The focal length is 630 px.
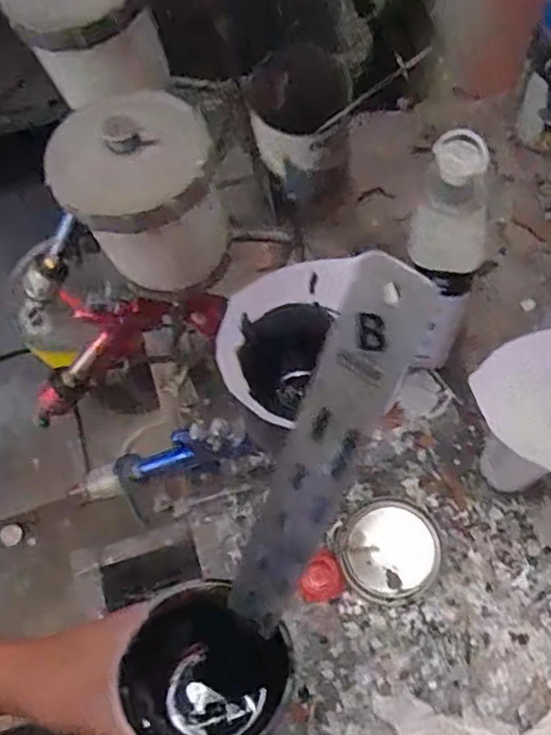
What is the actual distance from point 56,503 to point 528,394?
1352 millimetres

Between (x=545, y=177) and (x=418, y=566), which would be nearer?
(x=418, y=566)

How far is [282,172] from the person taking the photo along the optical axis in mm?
692

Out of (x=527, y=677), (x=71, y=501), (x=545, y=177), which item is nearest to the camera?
(x=527, y=677)

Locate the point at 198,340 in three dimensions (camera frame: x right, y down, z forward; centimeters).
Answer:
(-7.4, -2.4, 65.2)

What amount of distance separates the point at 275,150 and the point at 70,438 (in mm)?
1198

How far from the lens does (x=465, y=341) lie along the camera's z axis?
0.684 metres

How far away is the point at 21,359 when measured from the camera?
168.9 centimetres

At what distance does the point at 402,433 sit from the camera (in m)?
0.630

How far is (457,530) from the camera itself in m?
0.577

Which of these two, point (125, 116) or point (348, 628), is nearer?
point (125, 116)

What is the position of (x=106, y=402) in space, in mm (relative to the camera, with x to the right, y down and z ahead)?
(-380, 87, 1509)

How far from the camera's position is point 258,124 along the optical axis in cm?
63.0

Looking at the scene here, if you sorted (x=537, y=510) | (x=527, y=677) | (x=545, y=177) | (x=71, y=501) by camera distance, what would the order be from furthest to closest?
(x=71, y=501) > (x=545, y=177) > (x=537, y=510) > (x=527, y=677)

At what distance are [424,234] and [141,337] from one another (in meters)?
0.276

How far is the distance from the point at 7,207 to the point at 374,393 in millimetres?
1392

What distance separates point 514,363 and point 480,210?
0.485 ft

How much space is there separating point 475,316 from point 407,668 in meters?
0.387

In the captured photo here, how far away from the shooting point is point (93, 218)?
0.408m

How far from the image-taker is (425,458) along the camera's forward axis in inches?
24.25

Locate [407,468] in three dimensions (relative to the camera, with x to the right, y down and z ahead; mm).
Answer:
(134, 102, 611)

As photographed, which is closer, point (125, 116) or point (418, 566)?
point (125, 116)

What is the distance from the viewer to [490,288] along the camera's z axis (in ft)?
2.330
